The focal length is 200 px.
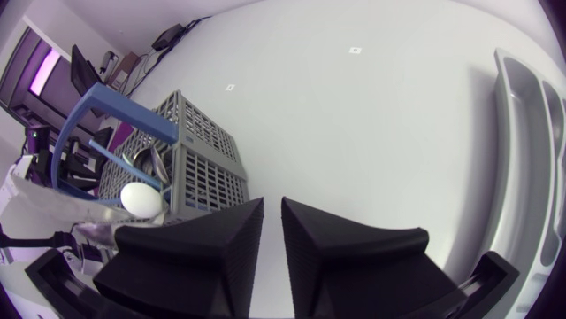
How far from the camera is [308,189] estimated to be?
216mm

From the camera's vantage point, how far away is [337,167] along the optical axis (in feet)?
0.692

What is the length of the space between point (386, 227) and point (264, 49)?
37.2cm

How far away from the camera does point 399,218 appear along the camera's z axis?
15.9 cm

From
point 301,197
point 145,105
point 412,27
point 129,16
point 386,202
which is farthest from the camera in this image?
point 129,16

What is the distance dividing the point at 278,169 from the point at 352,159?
0.089m

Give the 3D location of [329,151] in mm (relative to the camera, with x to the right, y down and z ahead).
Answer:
(62, 3, 223)

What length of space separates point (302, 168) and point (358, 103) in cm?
10.8

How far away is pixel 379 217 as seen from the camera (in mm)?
169

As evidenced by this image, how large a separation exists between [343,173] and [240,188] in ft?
0.393

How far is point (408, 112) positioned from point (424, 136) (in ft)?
0.115

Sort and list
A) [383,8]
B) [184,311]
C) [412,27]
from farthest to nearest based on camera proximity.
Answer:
[383,8] > [412,27] > [184,311]

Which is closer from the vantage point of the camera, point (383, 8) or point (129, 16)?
point (383, 8)

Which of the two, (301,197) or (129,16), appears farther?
(129,16)

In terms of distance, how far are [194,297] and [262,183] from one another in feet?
0.709

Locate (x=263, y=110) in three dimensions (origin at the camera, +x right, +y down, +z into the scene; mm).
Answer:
(-18, -59, 299)

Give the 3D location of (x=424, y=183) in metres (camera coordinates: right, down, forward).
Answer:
(0.150, 0.035, 0.159)

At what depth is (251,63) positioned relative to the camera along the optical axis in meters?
0.371

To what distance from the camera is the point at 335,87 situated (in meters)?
0.257

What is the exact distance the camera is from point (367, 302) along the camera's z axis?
0.092ft

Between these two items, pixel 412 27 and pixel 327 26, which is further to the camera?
pixel 327 26

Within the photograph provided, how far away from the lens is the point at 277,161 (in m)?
0.249

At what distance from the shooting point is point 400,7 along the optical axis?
0.266m
